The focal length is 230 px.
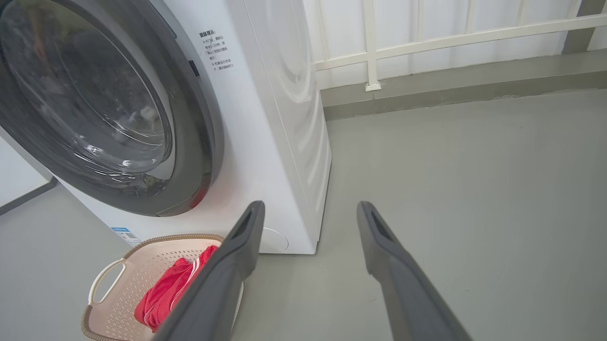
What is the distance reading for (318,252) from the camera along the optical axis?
525 mm

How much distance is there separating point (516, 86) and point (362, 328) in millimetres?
982

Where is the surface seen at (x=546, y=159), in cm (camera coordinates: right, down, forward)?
(62.0, -2.8, 57.3)

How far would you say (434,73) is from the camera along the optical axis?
972mm

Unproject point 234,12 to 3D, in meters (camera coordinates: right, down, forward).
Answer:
(-0.079, -0.178, 0.255)

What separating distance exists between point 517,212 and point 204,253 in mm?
670

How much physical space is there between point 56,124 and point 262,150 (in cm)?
40.7

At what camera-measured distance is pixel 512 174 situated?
0.565 meters

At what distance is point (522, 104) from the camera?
78.1 centimetres

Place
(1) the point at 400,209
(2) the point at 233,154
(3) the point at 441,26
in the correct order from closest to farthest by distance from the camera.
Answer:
1. (2) the point at 233,154
2. (1) the point at 400,209
3. (3) the point at 441,26

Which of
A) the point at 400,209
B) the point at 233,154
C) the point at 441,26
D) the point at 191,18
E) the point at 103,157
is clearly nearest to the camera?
the point at 191,18

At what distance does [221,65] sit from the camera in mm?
282

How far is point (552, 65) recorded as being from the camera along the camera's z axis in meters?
0.818

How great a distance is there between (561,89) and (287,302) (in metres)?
1.149

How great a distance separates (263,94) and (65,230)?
1.130 metres

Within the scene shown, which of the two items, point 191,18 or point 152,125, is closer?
point 191,18

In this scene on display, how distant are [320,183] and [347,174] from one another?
0.169m

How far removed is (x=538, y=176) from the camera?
0.540 metres

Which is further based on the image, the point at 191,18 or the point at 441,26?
the point at 441,26

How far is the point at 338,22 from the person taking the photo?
0.851m

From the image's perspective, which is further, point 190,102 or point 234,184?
point 234,184

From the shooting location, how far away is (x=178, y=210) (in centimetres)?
41.4

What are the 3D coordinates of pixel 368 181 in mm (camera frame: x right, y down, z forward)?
(182, 31, 670)
